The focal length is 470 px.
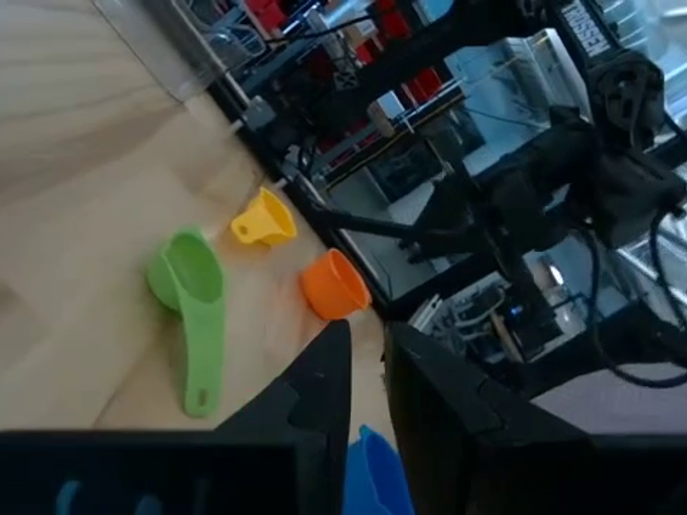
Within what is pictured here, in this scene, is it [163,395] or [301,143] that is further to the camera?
[301,143]

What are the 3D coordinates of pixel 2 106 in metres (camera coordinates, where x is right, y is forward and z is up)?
(-0.223, 0.295, 0.099)

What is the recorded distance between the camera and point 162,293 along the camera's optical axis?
1.046 feet

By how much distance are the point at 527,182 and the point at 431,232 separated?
10.3 cm

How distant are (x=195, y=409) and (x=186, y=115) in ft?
1.279

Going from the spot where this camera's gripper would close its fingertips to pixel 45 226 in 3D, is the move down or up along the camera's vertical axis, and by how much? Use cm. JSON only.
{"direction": "up", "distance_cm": 3.9}

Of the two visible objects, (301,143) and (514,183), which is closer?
(514,183)

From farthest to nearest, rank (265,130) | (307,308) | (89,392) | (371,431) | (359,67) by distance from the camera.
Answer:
(265,130)
(359,67)
(307,308)
(371,431)
(89,392)

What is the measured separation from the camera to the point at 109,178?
35.5 cm

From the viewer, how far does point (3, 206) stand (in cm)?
25.5

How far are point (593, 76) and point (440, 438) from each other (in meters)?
0.486

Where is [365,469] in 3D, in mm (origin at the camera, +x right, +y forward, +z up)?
(17, 365, -168)

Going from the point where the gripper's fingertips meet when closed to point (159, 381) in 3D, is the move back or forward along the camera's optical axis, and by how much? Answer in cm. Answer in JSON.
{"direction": "forward", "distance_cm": 17.9}

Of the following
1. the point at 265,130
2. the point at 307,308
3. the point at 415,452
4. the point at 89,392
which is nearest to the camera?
the point at 415,452

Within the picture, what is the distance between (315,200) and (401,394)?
0.703 meters

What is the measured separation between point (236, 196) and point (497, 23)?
0.401 metres

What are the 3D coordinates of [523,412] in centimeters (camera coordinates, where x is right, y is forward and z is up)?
(2.5, 6.4, -2.1)

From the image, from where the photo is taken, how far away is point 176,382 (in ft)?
0.990

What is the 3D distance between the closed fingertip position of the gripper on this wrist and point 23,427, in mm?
186

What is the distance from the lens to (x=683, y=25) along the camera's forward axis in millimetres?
3719

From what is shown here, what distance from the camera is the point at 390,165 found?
4.496 metres

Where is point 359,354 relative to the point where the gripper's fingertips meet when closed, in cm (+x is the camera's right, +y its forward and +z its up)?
(1.5, 53.2, -11.3)

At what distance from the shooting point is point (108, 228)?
32.2cm

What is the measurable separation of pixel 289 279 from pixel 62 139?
29.4cm

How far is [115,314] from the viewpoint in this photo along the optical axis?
287mm

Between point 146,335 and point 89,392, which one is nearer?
point 89,392

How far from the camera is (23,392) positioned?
0.211 meters
